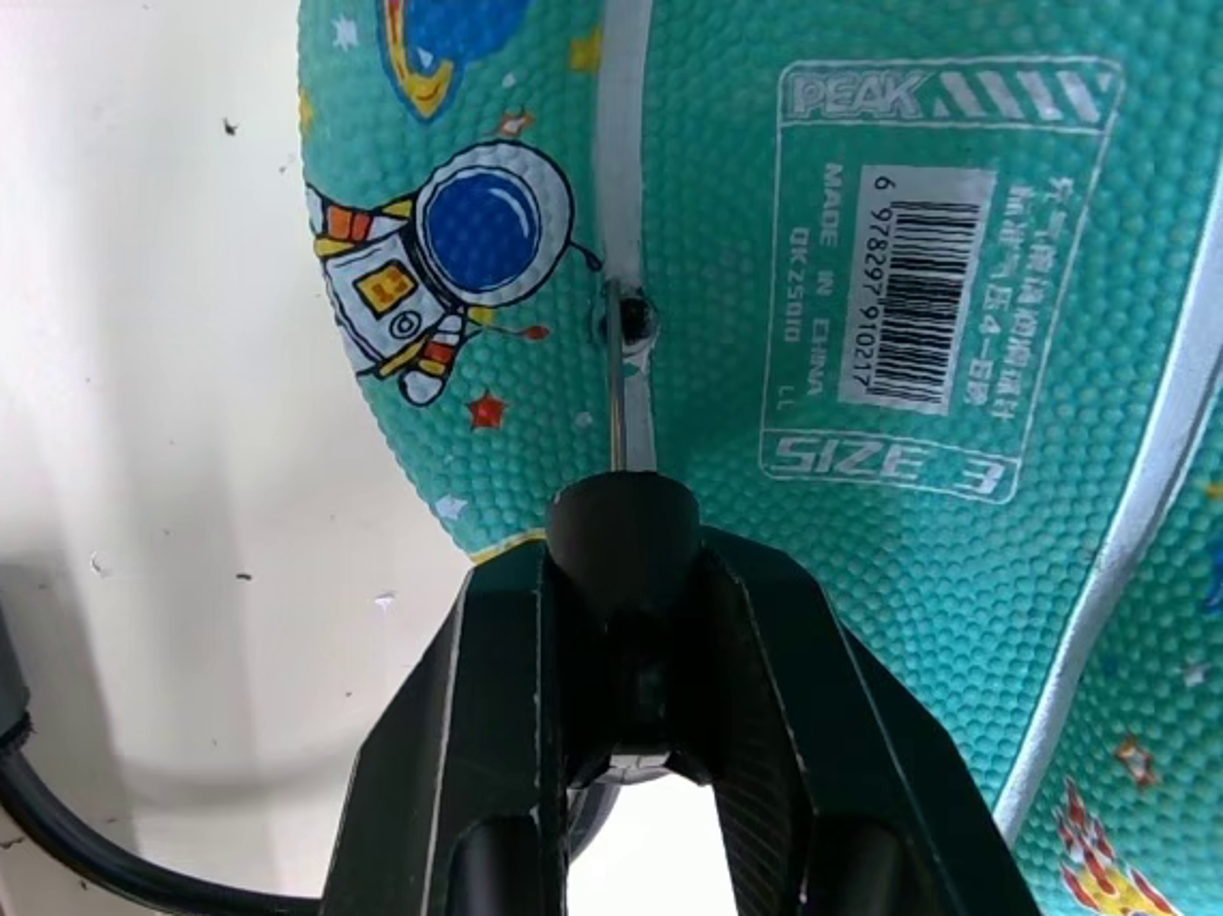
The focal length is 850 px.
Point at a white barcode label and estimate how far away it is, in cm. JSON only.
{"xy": [919, 215], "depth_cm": 8.9}
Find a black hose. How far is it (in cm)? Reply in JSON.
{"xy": [61, 835], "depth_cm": 15.4}
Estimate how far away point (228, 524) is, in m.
0.147
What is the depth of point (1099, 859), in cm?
10.5
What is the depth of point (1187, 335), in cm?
8.2
